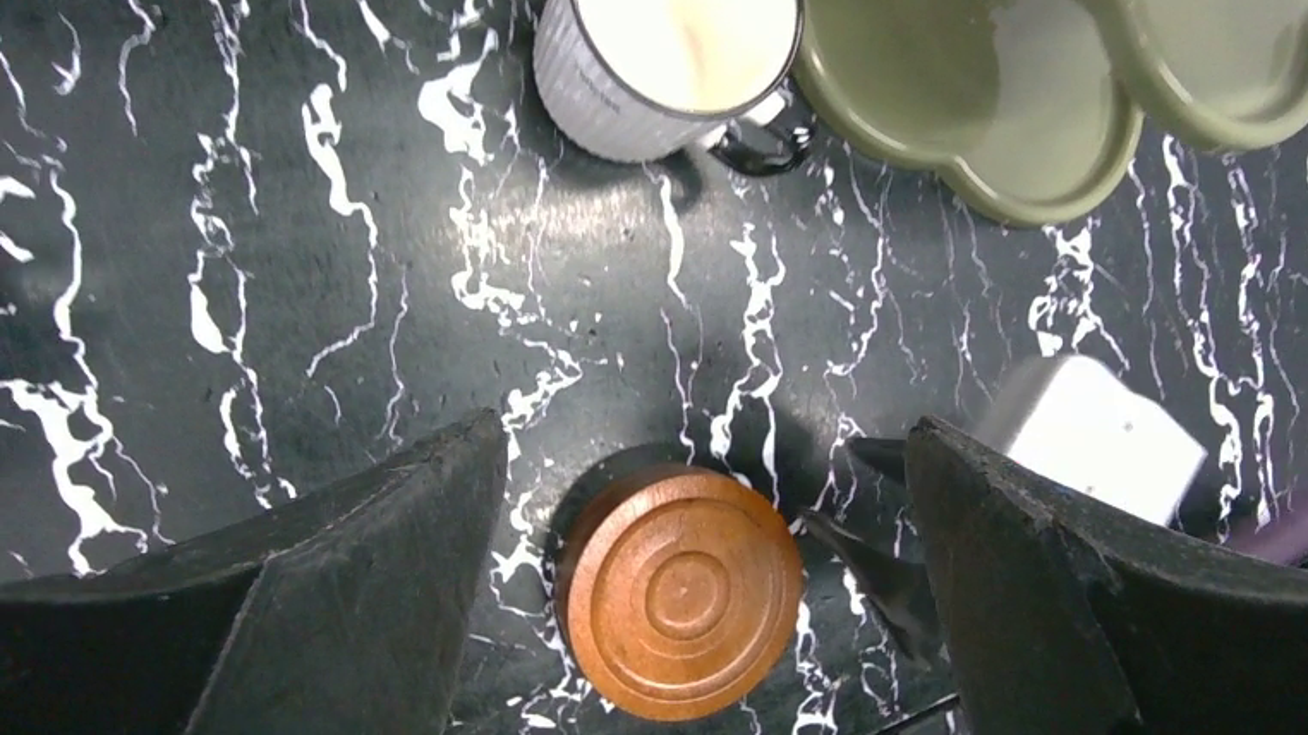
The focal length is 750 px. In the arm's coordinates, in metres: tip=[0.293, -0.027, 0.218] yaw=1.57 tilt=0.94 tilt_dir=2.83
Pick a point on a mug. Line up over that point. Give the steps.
Mug: pixel (670, 26)
Where the gripper would land: (532, 368)
Offset right in the image ≈ 0.031 m
Offset up in the image ≈ 0.124 m
Image right, in the arm's axes = (cos(yaw), sin(yaw)) = (cos(1.57), sin(1.57)) = (0.001, 1.000)
Image up, in the arm's axes = (-sin(yaw), cos(yaw)) = (-1.000, 0.001)
Move = offset right · image right + offset up · image up = 0.031 · (0.001, 1.000) + 0.124 · (-1.000, 0.001) = (-0.124, 0.031) m
Target = tip + move = (0.293, -0.027) + (-0.124, 0.031) = (0.169, 0.004) m
Length of the move = √((-0.124)² + 0.031²) = 0.128 m
Lined up before the move (within 0.02 m)? 0.128 ≥ 0.02, so no
